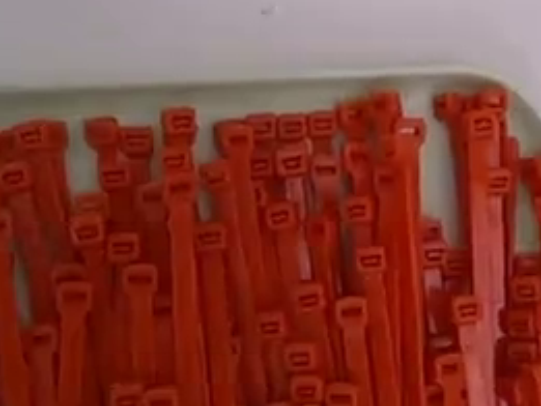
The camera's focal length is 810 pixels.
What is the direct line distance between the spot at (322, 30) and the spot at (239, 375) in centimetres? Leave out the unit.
11.1

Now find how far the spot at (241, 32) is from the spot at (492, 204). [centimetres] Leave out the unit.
9.6

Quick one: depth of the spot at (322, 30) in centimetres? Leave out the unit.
26.0

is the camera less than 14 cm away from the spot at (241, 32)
no

